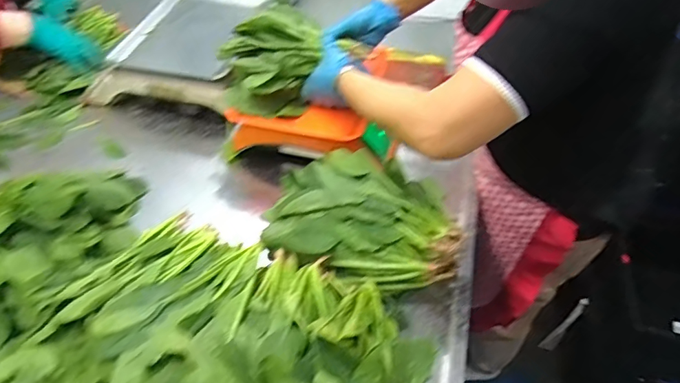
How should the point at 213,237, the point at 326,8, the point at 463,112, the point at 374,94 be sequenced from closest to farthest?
the point at 463,112
the point at 374,94
the point at 213,237
the point at 326,8

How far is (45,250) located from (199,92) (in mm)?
398

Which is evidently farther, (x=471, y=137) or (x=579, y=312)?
(x=579, y=312)

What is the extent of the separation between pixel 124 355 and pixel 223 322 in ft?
0.368

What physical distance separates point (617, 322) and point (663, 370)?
15.7 centimetres

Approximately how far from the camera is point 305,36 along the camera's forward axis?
77.7 centimetres

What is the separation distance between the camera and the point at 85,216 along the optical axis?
0.711 meters

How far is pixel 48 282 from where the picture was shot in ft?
1.999

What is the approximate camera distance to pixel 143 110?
3.204 feet

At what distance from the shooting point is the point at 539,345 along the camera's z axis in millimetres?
1430

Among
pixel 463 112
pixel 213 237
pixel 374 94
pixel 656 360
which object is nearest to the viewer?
pixel 463 112

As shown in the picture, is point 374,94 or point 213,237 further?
point 213,237

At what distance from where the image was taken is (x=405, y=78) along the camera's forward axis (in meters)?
1.106

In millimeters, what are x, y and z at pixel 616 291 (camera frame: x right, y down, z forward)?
(763, 275, 1349)

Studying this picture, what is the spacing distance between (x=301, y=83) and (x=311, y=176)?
170 mm

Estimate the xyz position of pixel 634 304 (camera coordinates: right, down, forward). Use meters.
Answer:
(0.811, 0.311, 1.343)

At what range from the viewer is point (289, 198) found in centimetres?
68.5

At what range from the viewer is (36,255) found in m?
0.653

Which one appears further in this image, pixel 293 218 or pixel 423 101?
pixel 293 218

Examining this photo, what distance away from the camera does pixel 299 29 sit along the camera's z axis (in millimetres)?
780

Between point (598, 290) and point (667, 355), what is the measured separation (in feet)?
0.724

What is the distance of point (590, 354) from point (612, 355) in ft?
0.183

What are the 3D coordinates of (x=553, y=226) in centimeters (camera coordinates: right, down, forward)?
(33.8, 5.6, 77.2)
